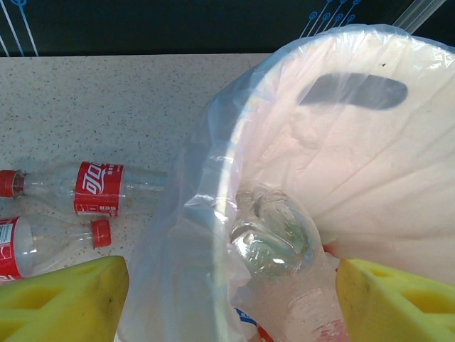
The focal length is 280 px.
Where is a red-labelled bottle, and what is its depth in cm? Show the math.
Location: (86, 188)
Opposite edges: (80, 214), (84, 161)
Apparent span = sqrt((84 - 80)^2 + (214 - 161)^2) = 53 px
Actual span ≈ 5.9 cm
Depth = focal length * actual span / apparent span = 280 * 5.9 / 53 = 31.2 cm
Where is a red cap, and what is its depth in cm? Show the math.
Location: (100, 226)
Opposite edges: (99, 219), (102, 246)
Apparent span = sqrt((102 - 99)^2 + (246 - 219)^2) = 27 px
Actual span ≈ 3.0 cm
Depth = focal length * actual span / apparent span = 280 * 3.0 / 27 = 31.1 cm
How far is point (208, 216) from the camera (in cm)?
8.5
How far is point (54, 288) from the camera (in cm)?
7.0
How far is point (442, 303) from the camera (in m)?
0.07
